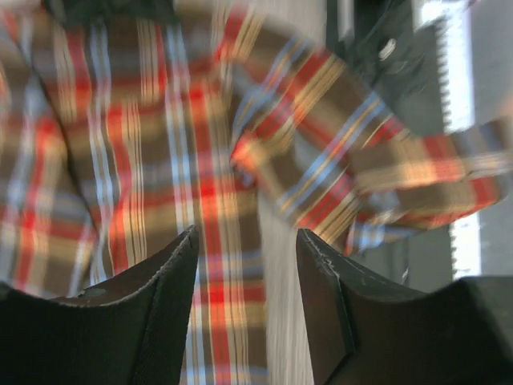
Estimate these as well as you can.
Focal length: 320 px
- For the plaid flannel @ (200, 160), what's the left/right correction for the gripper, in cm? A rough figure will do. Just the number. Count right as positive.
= -6
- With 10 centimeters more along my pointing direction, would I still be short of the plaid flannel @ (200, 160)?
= yes
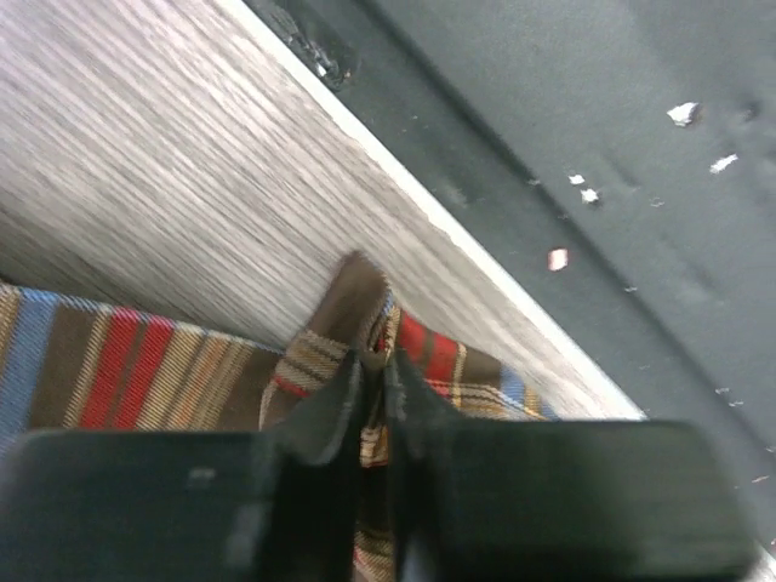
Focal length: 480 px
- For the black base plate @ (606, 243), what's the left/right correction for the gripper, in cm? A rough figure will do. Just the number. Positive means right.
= +6
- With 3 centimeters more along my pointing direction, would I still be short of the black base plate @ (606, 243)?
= no
